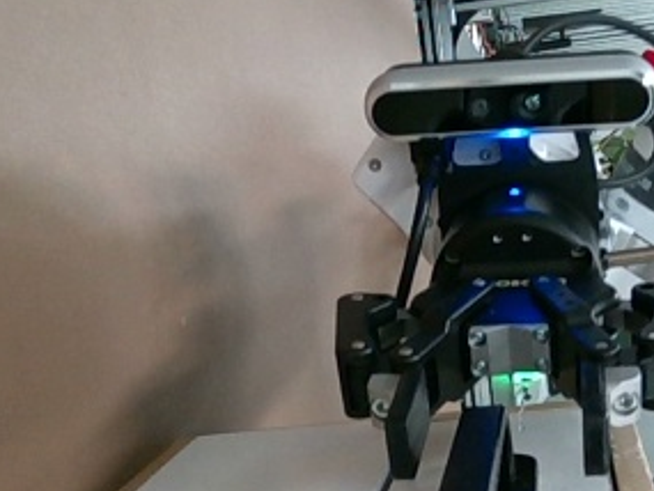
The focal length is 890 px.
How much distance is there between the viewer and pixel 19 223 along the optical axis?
33.4cm

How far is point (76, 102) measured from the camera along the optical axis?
0.384m

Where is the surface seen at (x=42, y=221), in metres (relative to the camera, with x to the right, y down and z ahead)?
(-0.103, -0.008, 0.347)

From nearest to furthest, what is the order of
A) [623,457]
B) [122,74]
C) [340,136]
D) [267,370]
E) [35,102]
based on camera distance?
[623,457]
[35,102]
[122,74]
[267,370]
[340,136]

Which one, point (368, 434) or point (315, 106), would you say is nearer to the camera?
point (368, 434)

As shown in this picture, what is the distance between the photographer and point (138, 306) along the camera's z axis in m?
0.410

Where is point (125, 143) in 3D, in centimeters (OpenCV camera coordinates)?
(-8.8, -4.4, 42.1)

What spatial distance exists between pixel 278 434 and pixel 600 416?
154 millimetres

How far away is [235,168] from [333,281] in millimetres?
213

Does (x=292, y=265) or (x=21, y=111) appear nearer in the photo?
(x=21, y=111)

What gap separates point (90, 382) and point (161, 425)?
0.203 feet

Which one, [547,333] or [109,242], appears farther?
[109,242]

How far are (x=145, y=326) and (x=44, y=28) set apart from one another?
130mm

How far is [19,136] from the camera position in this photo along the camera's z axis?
0.343 meters

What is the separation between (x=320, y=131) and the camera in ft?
2.505

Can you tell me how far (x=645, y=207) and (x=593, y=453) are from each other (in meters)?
0.208

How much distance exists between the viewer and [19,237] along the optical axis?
13.09 inches

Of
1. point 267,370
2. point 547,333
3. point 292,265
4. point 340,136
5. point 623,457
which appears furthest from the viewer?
point 340,136

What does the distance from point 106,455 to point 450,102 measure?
0.637 feet

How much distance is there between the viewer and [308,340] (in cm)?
65.4

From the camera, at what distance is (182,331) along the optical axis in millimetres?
451

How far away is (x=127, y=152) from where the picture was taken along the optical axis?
42.3cm

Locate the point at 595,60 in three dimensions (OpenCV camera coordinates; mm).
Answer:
(97, -67, 320)
